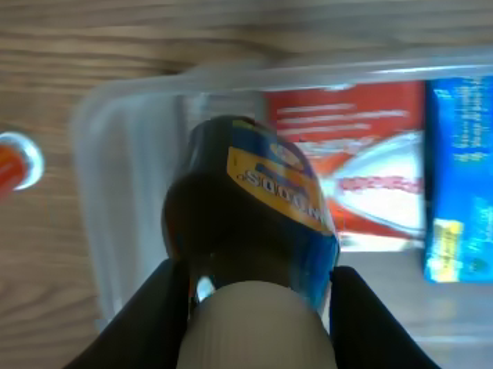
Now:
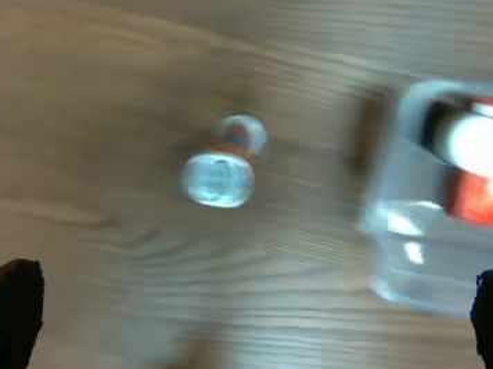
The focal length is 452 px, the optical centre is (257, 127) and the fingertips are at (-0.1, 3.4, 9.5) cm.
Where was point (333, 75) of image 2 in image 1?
[107, 57]
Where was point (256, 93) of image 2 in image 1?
[19, 99]
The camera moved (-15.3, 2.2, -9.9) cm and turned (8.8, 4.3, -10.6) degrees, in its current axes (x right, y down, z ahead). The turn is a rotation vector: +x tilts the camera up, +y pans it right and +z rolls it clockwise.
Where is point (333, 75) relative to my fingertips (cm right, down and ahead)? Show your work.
Same point in image 1: (107, 57)
Lens distortion: small
Without the rotation = (107, 57) rotated by (-8.8, -4.3, 10.6) degrees = (81, 96)
Parallax in x = 81 - 333 = -252 px
Pixels from centre = 81 - 257 = -176 px
Depth = (focal length × move right - pixels from centre × move ahead) / parallax = (452 × (-15.3) - (-176) × (-9.9)) / (-252) = (-6915.6 - 1742.4) / (-252) = -8658 / (-252) = 34.4 cm
Right of the camera = (x - centre x) × depth / focal length = (333 - 257) × 34.4 / 452 = 5.8 cm
Down from the camera = (y - centre y) × depth / focal length = (75 - 127) × 34.4 / 452 = -4.0 cm
From the fingertips = (right, down, depth) - fingertips = (5.8, -4.0, 34.4) - (-0.1, 3.4, 9.5) = (5.9, -7.4, 24.9) cm
Between the fingers? no
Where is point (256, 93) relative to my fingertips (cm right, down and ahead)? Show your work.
Same point in image 1: (19, 99)
Lens distortion: small
Without the rotation = (19, 99) rotated by (-8.8, -4.3, 10.6) degrees = (-21, 120)
Parallax in x = -21 - 256 = -277 px
Pixels from centre = -21 - 257 = -278 px
Depth = (focal length × move right - pixels from centre × move ahead) / parallax = (452 × (-15.3) - (-278) × (-9.9)) / (-277) = (-6915.6 - 2752.2) / (-277) = -9667.8 / (-277) = 34.9 cm
Right of the camera = (x - centre x) × depth / focal length = (256 - 257) × 34.9 / 452 = -0.1 cm
Down from the camera = (y - centre y) × depth / focal length = (93 - 127) × 34.9 / 452 = -2.6 cm
From the fingertips = (right, down, depth) - fingertips = (-0.1, -2.6, 34.9) - (-0.1, 3.4, 9.5) = (0.0, -6.0, 25.4) cm
Between the fingers? no
